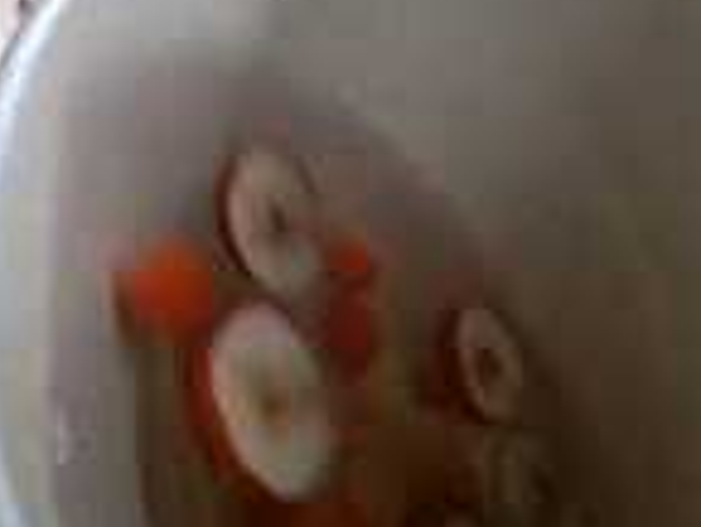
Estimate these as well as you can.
From the camera's viewpoint, is point <456, 282> closer in than the cup at <664, 113>? no
From the camera's viewpoint, is point <248, 60> closer in than point <374, 229>? yes
From the camera, how far is point <514, 12>? Report lengths in centimetres. No need to be exact. Number only. 11
